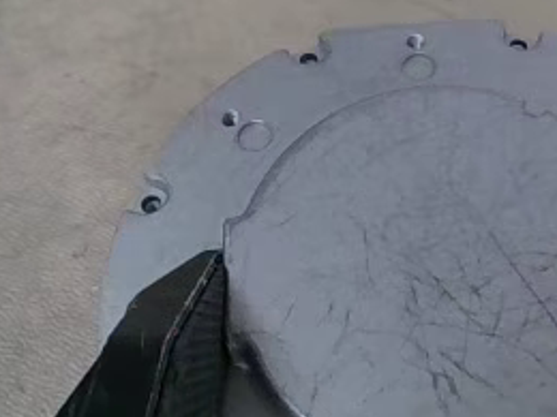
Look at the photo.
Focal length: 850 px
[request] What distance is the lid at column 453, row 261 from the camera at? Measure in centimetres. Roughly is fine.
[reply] Maybe 10 cm.
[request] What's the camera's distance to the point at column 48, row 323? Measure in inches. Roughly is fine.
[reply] Estimated at 6 in.
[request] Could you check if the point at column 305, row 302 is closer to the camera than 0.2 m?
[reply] yes
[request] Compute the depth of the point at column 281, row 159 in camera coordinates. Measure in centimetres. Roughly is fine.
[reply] 11 cm, roughly.
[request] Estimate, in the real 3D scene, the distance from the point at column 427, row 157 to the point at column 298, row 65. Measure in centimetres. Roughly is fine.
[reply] 3 cm or so.
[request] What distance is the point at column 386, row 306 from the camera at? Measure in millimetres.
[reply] 97 mm.
